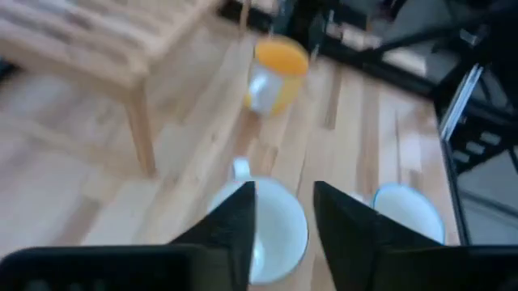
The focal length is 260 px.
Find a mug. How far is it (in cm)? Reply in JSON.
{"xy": [279, 65], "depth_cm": 41.0}
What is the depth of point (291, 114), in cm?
49.1
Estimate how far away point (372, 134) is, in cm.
51.7
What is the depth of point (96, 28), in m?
0.238
